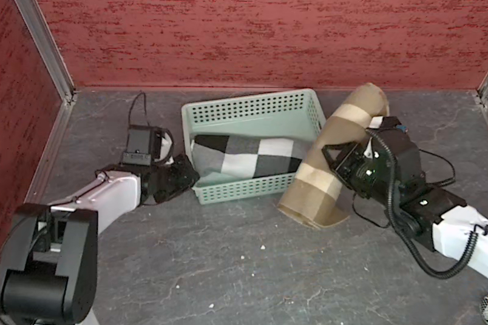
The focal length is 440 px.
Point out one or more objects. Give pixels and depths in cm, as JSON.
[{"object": "brown beige plaid scarf", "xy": [314, 197], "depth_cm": 78.3}, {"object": "black white checkered scarf", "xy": [216, 158], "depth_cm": 101.0}]
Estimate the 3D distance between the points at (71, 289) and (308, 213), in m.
0.417
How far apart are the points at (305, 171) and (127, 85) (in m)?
0.699
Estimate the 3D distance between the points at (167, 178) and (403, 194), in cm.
43.0
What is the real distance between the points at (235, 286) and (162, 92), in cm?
59.3
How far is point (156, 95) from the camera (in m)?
1.223
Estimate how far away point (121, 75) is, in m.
1.220
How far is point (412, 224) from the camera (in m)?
0.614
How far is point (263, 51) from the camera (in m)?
1.160
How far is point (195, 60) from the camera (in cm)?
117.5
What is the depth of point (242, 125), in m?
1.147
